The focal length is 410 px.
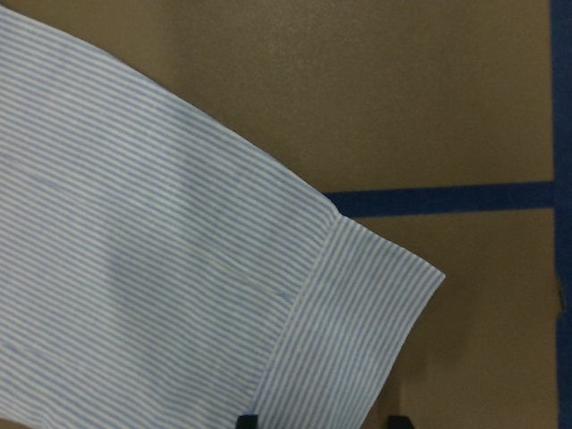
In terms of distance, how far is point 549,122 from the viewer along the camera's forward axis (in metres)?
0.152

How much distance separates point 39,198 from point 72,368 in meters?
0.066

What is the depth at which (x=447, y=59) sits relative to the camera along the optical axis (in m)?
0.152

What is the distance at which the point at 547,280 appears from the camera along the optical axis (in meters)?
0.154

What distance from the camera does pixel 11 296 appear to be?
0.158 m

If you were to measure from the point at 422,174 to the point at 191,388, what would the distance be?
11.7 centimetres

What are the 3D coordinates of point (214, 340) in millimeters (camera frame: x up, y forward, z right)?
(-48, 156, -27)

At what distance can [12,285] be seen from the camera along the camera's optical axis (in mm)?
158

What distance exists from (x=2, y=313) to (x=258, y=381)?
0.334ft

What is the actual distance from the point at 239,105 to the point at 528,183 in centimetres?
11.1

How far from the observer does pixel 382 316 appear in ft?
0.503

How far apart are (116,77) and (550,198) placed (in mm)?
167

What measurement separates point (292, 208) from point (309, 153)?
0.022 meters

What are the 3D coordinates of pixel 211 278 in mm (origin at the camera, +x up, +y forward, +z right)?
(-25, 156, -29)

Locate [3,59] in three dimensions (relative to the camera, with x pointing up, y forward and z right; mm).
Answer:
(58, 155, -107)

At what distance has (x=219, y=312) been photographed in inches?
6.13

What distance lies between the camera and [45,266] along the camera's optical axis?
158 millimetres

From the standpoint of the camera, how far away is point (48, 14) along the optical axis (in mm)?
154
